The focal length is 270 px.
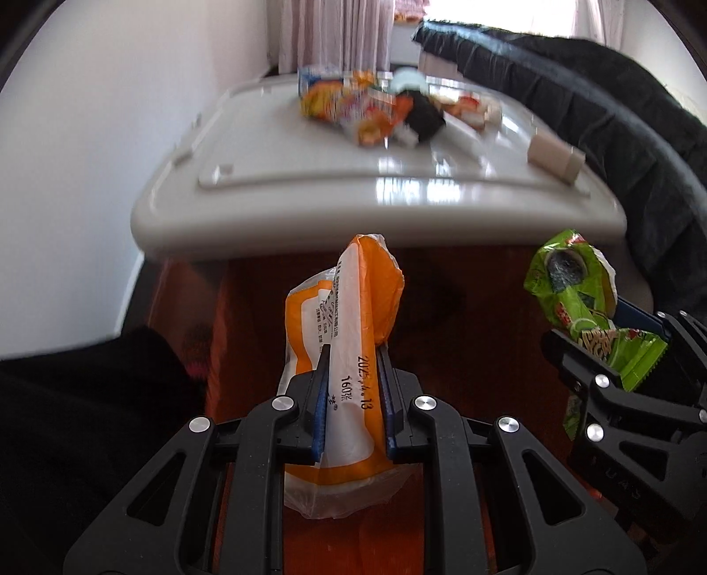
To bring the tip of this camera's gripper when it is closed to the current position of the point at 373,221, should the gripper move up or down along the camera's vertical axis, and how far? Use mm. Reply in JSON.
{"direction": "up", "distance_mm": 84}

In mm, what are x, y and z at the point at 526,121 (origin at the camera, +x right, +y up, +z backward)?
(342, 332, -387)

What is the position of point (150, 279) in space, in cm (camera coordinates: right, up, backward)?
(-49.3, 2.0, -51.5)

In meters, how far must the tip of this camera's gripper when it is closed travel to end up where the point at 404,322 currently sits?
0.22

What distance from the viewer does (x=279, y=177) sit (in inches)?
8.93

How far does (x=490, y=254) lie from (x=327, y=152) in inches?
7.61

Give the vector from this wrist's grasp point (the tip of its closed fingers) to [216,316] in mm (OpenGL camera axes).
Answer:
(-115, 11, -74)

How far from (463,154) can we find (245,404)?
346mm

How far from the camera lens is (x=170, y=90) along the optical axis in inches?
19.23

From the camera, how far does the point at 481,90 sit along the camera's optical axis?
0.45 meters

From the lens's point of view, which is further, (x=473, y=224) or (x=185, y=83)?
(x=185, y=83)

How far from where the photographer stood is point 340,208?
0.665ft

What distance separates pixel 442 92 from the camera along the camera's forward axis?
41.4cm

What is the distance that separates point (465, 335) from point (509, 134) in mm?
324

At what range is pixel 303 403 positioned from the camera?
80 millimetres

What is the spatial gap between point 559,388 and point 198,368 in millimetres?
562

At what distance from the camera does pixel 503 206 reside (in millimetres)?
214

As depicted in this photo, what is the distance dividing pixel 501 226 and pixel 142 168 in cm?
73.9

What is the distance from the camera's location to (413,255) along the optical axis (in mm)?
245

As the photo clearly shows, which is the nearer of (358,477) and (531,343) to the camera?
(358,477)

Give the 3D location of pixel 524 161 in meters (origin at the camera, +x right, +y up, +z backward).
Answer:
(0.224, 0.167, -0.282)

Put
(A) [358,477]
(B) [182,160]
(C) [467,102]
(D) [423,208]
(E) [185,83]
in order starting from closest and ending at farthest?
(A) [358,477], (D) [423,208], (B) [182,160], (C) [467,102], (E) [185,83]

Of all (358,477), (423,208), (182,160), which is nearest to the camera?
(358,477)

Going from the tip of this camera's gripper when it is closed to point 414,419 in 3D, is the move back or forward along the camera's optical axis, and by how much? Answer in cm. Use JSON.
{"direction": "back", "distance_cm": 5.7}

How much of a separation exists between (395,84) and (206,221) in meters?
0.32

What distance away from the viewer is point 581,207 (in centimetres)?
24.0

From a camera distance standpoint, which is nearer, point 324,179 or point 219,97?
point 324,179
